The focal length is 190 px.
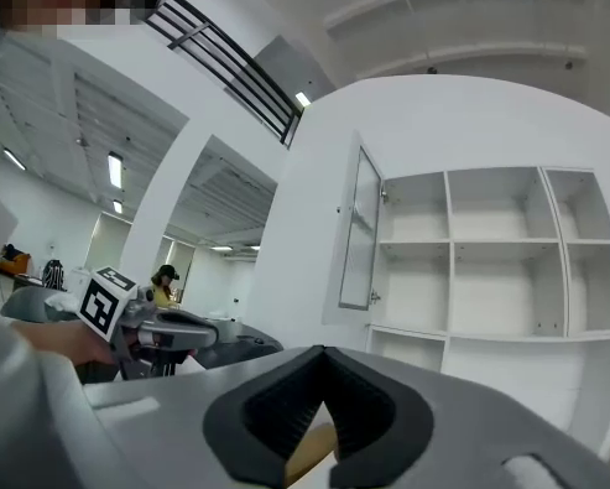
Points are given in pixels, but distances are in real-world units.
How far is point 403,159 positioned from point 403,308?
882 mm

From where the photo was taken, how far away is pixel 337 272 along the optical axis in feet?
1.505

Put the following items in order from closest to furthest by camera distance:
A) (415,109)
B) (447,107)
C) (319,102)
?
(447,107), (415,109), (319,102)

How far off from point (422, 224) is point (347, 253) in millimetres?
571

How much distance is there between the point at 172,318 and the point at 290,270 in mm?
1051

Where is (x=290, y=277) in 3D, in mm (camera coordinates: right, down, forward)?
(-104, 227, 1264)

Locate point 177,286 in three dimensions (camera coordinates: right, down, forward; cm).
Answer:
(-429.9, 133.4, 562.6)

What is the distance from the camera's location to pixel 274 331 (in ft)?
3.914

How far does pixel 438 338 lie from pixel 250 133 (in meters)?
1.916

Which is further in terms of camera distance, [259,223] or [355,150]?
[259,223]

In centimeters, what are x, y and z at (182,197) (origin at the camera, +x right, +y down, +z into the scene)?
(-195.1, -76.4, 272.5)

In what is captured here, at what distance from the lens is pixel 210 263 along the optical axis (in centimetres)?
616.9

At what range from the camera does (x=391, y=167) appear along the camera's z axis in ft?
3.442

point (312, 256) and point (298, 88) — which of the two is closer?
point (312, 256)

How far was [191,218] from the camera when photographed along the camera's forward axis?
150.55 inches

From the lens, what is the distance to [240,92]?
5.328 ft

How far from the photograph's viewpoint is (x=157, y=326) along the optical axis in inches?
7.66

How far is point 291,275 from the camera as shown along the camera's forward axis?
1.266 meters

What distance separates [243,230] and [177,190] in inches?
118.95

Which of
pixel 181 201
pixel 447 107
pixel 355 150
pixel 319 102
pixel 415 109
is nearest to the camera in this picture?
pixel 355 150

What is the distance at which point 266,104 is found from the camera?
6.128ft

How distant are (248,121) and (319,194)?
0.975 meters

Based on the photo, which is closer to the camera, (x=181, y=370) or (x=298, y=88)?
(x=181, y=370)
